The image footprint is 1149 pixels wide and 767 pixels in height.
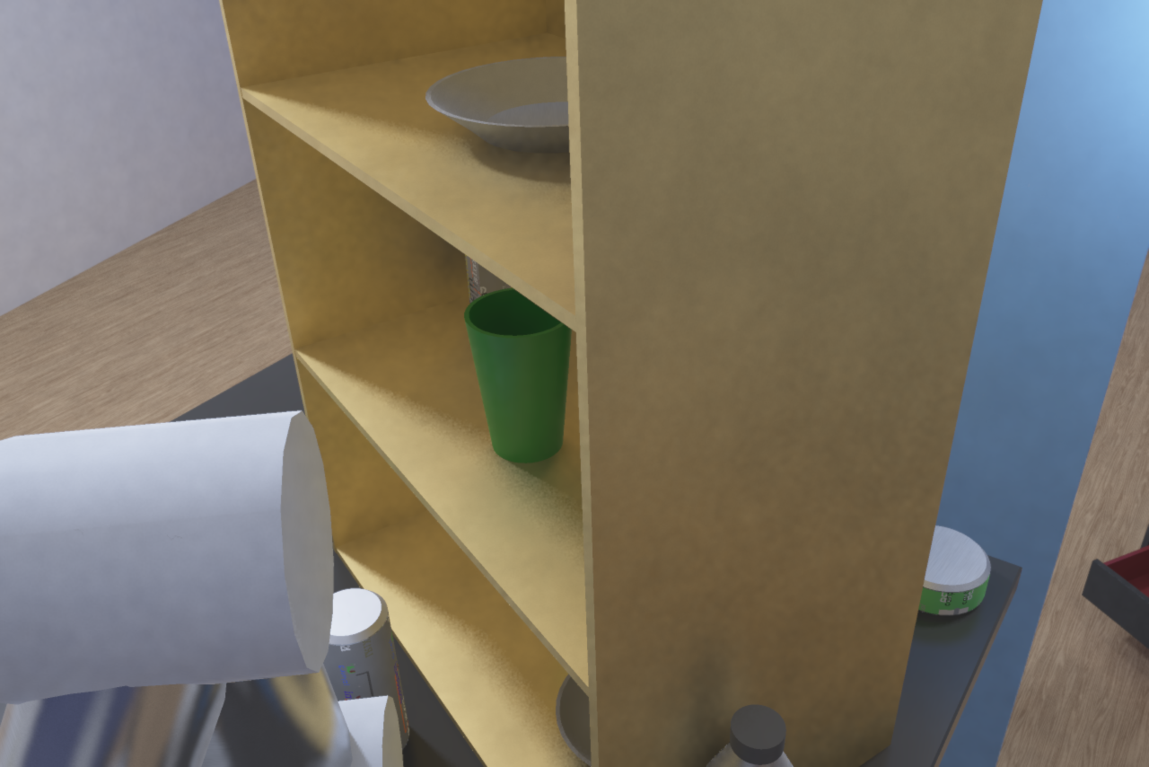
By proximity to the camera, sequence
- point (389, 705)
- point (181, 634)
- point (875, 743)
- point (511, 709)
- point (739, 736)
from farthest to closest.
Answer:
point (511, 709), point (875, 743), point (389, 705), point (739, 736), point (181, 634)

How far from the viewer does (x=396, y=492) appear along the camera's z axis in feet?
3.098

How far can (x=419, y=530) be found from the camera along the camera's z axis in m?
0.950

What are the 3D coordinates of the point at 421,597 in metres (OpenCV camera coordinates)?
(-0.134, 0.188, 0.872)

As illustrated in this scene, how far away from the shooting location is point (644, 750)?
0.548m

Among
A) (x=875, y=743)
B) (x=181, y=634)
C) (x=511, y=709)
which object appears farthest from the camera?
(x=511, y=709)

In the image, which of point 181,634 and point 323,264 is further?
point 323,264

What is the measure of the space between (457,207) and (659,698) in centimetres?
27.9

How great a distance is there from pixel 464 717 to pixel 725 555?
13.40 inches

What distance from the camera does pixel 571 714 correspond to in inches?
29.13

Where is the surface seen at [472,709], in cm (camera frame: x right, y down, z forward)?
(-7.8, 25.1, 76.6)

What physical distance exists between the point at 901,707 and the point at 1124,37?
24.03 inches

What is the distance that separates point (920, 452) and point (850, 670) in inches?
6.45

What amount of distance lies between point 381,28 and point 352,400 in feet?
0.917

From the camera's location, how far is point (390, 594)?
0.877m

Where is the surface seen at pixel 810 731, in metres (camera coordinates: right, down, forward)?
(0.154, 0.228, 0.652)

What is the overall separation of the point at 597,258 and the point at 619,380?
2.32 inches

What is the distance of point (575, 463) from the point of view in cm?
67.2

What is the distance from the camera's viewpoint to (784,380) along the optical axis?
1.559 ft

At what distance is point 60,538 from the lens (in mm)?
358

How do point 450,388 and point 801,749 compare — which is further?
point 450,388

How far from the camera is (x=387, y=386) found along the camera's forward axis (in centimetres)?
76.5
